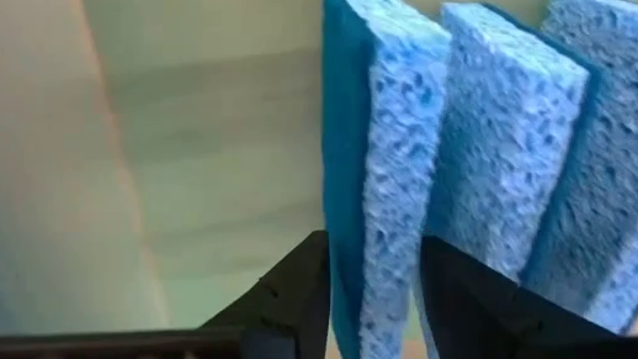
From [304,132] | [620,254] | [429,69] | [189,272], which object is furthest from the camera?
[189,272]

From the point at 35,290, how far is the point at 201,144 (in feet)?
0.366

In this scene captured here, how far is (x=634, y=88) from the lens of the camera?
8.2 cm

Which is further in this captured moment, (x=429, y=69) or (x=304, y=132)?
(x=304, y=132)

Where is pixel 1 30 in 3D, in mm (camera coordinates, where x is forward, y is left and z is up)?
(122, 93, 44)

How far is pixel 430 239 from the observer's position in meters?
0.099

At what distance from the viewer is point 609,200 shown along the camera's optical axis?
8.8cm

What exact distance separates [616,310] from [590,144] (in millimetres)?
42

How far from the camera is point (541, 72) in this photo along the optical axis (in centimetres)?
6.5

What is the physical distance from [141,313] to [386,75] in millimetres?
175

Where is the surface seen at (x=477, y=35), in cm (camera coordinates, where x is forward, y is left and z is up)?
(8.5, -3.5, 3.1)

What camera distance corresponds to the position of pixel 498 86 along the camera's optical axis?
75mm

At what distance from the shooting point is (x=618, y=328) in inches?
3.86

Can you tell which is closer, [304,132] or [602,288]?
[602,288]

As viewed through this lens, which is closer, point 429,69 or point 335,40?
point 429,69

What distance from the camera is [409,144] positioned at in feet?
0.232

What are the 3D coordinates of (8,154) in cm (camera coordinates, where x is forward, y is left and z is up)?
(14.5, 10.8, 0.9)

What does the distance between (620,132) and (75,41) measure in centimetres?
14.9

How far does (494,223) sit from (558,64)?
3.2cm

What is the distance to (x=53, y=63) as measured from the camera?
12.7 centimetres

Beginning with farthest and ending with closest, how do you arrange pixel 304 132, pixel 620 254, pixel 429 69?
pixel 304 132
pixel 620 254
pixel 429 69

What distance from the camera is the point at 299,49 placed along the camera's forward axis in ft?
0.403

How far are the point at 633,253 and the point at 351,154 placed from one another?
0.224 ft
